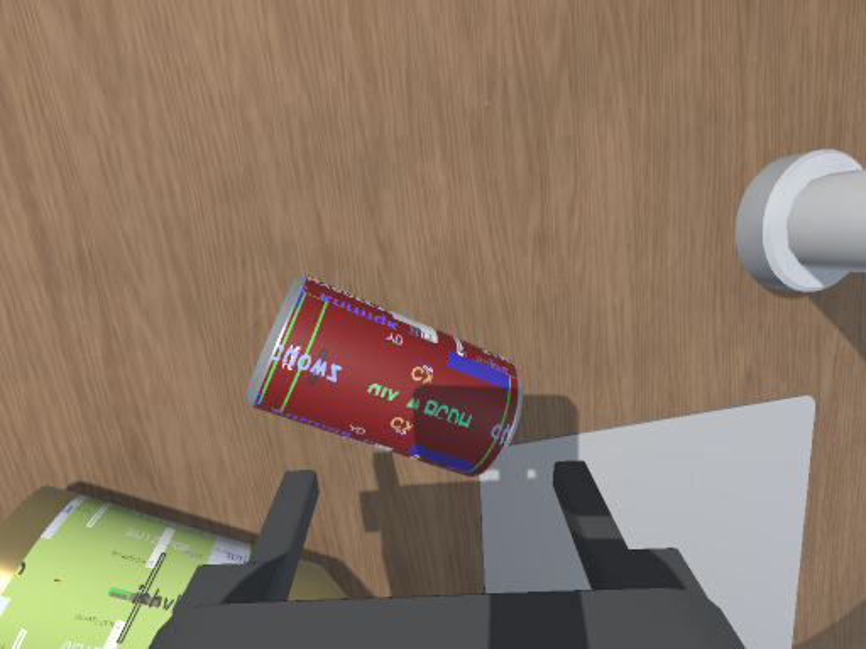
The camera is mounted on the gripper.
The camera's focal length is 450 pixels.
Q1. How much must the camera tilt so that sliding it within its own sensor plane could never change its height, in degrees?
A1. 16

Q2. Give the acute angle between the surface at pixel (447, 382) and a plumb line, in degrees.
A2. 63

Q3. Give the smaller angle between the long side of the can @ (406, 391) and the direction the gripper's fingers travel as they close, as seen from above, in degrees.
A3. 26

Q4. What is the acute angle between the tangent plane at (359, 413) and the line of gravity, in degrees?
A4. 69

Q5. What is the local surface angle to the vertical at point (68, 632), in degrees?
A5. 78

